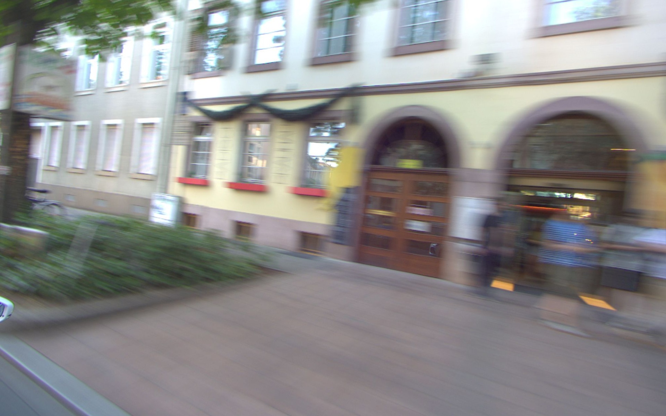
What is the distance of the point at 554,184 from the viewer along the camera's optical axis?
8086mm

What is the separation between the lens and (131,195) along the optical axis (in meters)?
13.4

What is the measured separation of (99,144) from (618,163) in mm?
18429

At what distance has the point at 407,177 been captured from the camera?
8.40 meters

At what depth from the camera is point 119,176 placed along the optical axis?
13860 millimetres

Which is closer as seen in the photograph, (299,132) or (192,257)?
(192,257)

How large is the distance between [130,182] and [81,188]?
366 centimetres

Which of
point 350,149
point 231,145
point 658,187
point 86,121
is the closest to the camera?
point 658,187

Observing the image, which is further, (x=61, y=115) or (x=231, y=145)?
(x=231, y=145)

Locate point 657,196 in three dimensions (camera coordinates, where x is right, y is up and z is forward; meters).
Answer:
(5.60, 0.36, 5.94)

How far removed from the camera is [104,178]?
47.2 ft

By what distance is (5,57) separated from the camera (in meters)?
4.63

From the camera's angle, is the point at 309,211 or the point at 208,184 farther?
the point at 208,184

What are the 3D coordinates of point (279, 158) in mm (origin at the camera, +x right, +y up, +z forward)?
(-1605, 1639, 10005)

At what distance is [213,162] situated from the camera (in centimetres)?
1133

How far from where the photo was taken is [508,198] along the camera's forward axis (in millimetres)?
9811

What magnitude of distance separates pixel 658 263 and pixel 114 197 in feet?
53.5

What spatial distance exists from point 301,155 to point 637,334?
7800 mm

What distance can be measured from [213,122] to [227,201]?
266cm

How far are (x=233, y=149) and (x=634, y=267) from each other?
10030 mm

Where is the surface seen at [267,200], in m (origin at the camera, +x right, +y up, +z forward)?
(-1.98, 0.49, 10.17)

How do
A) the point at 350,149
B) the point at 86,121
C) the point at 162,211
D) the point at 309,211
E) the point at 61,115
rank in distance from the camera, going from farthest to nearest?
the point at 86,121 > the point at 162,211 > the point at 309,211 > the point at 350,149 > the point at 61,115

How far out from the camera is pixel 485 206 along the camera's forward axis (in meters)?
7.32
